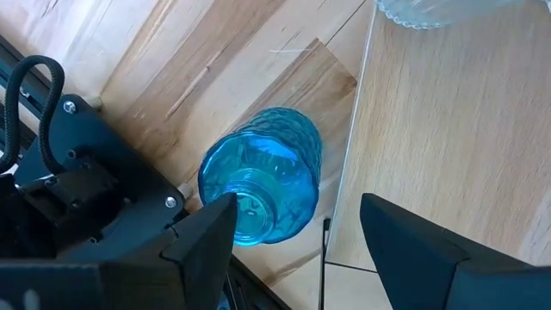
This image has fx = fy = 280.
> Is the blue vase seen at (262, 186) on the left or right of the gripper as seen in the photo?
Confirmed: left.
